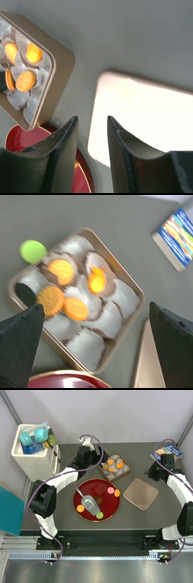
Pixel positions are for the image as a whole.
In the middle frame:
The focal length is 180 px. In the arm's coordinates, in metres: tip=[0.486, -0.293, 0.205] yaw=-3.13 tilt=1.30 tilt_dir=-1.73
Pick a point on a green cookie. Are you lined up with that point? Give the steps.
Green cookie: at (32, 251)
Spot straight below the gripper: (48, 327)
Gap right in the image: about -0.030 m
Gap up in the image: about 0.136 m
Image right, in the arm's axes = (cos(yaw), sin(yaw)) = (cos(-3.13), sin(-3.13)) = (-1.000, -0.012)
Image up, in the arm's axes = (-sin(yaw), cos(yaw)) = (0.012, -1.000)
Move = gap right * image right + gap up * image up = -0.030 * (-1.000, -0.012) + 0.136 * (0.012, -1.000) = (0.032, -0.136) m
Target = tip + move = (0.486, -0.293) + (0.032, -0.136) = (0.518, -0.429) m
Length of the move = sqrt(0.032^2 + (-0.136)^2) = 0.140 m
Lined up (within 0.02 m)? 0.140 >= 0.02, so no
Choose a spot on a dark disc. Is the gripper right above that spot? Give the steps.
Dark disc: at (26, 293)
Spot straight below the gripper: (48, 327)
Gap right in the image: about -0.033 m
Gap up in the image: about 0.052 m
Image right, in the arm's axes = (cos(yaw), sin(yaw)) = (cos(-3.13), sin(-3.13)) = (-1.000, -0.012)
Image up, in the arm's axes = (-sin(yaw), cos(yaw)) = (0.012, -1.000)
Move = gap right * image right + gap up * image up = -0.033 * (-1.000, -0.012) + 0.052 * (0.012, -1.000) = (0.034, -0.052) m
Target = tip + move = (0.486, -0.293) + (0.034, -0.052) = (0.520, -0.345) m
Length of the move = sqrt(0.034^2 + (-0.052)^2) = 0.062 m
Lined up (within 0.02 m)? 0.062 >= 0.02, so no
